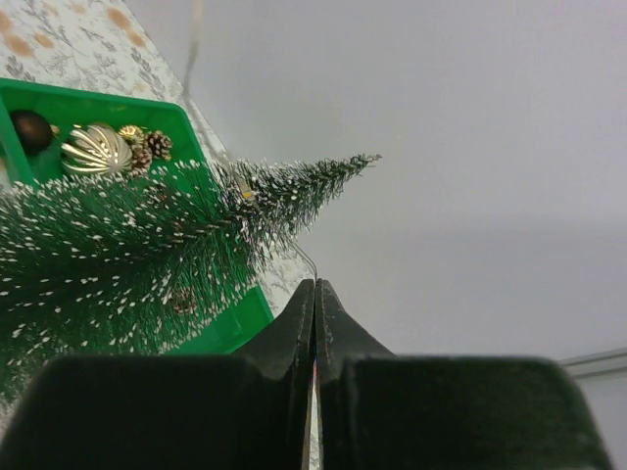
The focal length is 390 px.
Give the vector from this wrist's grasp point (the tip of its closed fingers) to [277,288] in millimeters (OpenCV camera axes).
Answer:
(-68, 67, 529)

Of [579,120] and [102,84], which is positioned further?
[102,84]

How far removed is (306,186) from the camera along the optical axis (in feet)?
0.561

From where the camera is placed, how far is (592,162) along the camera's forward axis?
49.9cm

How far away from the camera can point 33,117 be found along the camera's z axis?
422 mm

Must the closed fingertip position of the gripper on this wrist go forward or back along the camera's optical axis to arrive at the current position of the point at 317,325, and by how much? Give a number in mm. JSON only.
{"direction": "back", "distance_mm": 49}

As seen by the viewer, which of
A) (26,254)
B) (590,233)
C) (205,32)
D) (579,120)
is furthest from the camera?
(205,32)

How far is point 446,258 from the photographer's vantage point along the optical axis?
643mm

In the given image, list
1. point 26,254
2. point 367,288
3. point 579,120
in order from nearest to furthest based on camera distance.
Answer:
point 26,254 → point 579,120 → point 367,288

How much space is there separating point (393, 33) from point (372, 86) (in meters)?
0.074

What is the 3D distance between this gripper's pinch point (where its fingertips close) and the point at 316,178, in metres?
0.052

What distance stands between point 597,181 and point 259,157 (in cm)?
52.2

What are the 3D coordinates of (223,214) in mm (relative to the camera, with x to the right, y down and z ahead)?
(-40, -10, 163)

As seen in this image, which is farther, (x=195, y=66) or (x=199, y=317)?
(x=195, y=66)

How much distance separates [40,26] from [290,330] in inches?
25.70

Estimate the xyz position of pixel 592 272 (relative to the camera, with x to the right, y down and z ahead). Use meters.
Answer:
(0.405, 0.049, 0.559)

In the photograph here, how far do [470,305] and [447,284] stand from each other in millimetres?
56

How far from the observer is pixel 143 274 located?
6.18 inches

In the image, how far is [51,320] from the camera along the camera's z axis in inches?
5.86

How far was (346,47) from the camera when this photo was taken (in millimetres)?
556

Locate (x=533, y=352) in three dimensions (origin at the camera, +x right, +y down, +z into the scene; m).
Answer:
(0.371, 0.194, 0.653)

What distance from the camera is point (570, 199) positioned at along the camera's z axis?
0.528 meters

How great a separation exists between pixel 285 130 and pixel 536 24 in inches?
15.03

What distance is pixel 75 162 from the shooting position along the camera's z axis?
1.422ft

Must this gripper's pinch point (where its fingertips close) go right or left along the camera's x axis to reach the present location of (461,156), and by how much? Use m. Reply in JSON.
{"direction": "right", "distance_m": 0.214}

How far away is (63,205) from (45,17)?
1.849 ft
